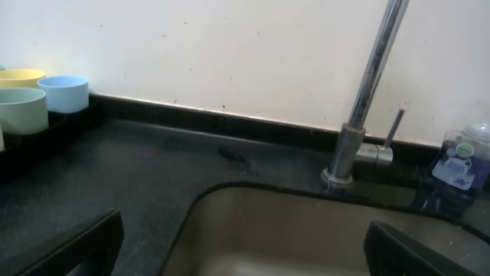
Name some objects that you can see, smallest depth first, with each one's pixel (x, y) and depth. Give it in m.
- metal sink: [234, 231]; 0.314 m
- black tray: [21, 152]; 0.346 m
- light green cup: [23, 111]; 0.361 m
- chrome faucet: [350, 147]; 0.393 m
- purple soap bottle: [461, 169]; 0.419 m
- blue cup: [64, 94]; 0.436 m
- yellow cup: [26, 78]; 0.481 m

